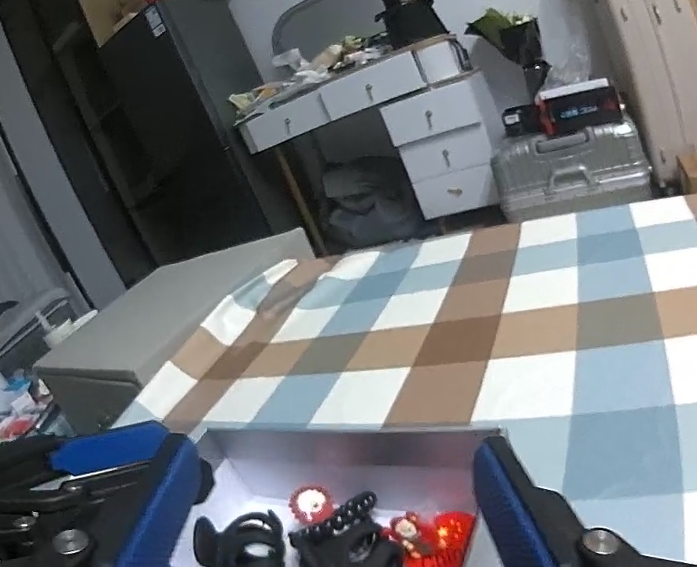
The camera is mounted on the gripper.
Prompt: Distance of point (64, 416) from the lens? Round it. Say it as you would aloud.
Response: Eighty centimetres.

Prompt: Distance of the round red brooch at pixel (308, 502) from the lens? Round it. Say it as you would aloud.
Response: Twenty-four centimetres.

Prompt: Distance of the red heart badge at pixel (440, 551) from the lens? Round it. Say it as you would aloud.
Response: Twenty centimetres.

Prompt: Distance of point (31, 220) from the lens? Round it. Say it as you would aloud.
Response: Two hundred eighty-one centimetres.

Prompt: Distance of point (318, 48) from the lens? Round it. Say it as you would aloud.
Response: Two hundred one centimetres.

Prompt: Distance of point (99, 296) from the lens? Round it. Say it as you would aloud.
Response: Two hundred ninety-nine centimetres.

